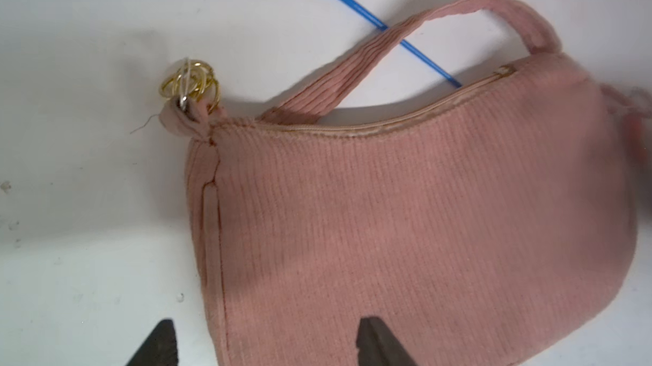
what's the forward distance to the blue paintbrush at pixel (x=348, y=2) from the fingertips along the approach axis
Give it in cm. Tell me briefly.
Around 17.2 centimetres forward.
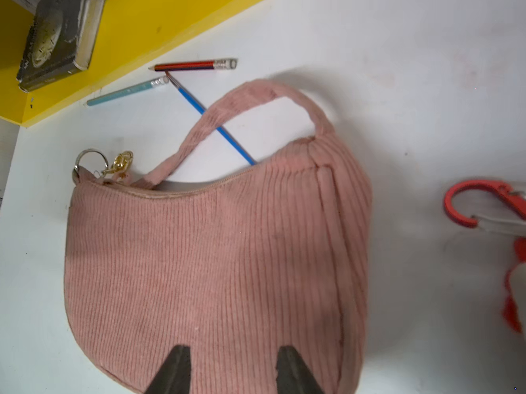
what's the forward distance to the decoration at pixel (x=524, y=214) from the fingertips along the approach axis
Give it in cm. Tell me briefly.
Around 3.3 centimetres forward.
